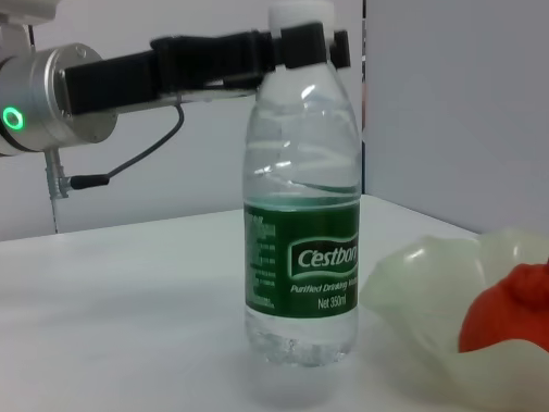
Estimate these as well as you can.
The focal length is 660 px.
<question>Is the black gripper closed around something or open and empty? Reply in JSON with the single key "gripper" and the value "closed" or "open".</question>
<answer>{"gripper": "closed"}</answer>
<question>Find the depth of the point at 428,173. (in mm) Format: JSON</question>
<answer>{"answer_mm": 771}</answer>
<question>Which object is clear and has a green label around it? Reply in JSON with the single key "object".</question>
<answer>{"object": "water bottle"}</answer>
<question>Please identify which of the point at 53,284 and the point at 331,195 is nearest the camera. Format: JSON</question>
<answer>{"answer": "point at 331,195"}</answer>
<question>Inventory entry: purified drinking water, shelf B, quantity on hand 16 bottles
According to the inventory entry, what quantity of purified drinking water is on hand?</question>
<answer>16 bottles</answer>
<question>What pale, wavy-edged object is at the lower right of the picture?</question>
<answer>A pale bowl</answer>
